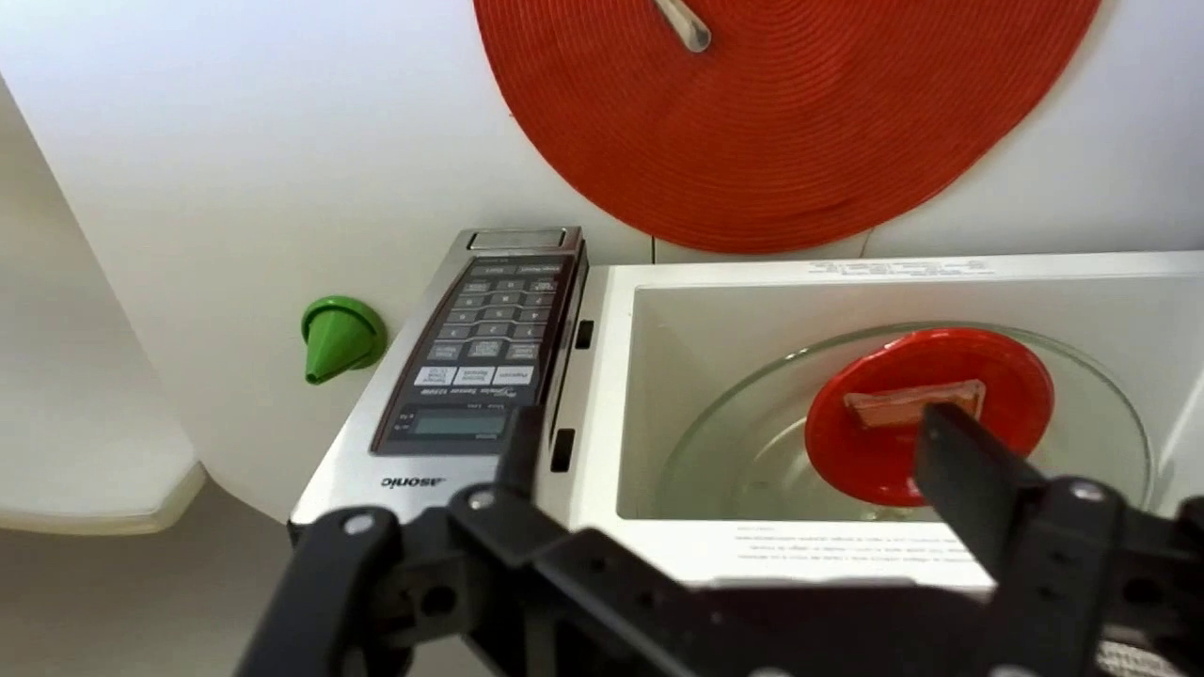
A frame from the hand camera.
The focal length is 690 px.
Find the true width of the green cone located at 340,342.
6.4 centimeters
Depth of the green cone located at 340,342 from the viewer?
54.6 centimeters
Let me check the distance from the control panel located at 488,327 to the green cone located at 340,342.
22.1 centimeters
